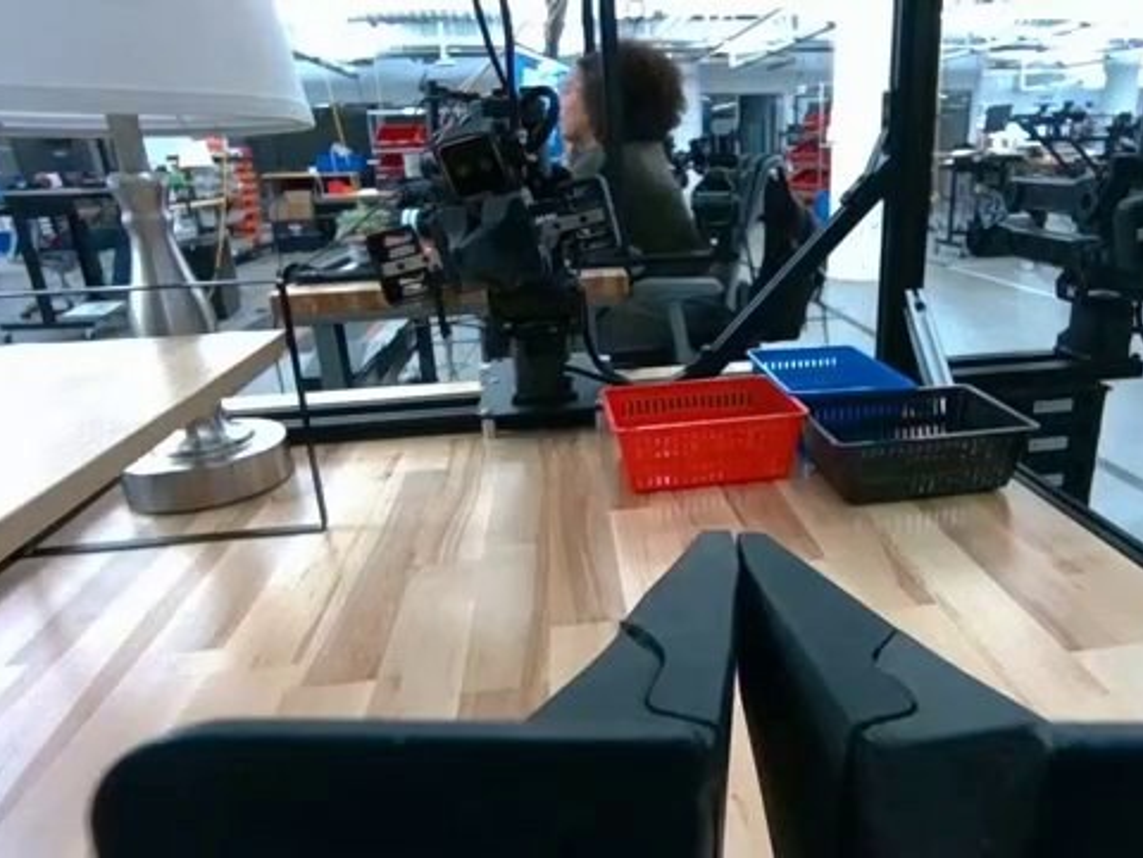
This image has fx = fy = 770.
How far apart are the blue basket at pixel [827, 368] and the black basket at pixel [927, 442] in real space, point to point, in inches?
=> 9.5 inches.
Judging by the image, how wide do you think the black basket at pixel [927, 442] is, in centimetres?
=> 16.0 centimetres.
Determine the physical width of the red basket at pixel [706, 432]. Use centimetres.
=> 14.1 centimetres.
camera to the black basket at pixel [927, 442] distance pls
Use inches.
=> 21.9 inches.
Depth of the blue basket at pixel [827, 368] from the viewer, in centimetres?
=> 78.5 centimetres.
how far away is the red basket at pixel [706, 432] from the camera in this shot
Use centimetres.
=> 59.4 centimetres.
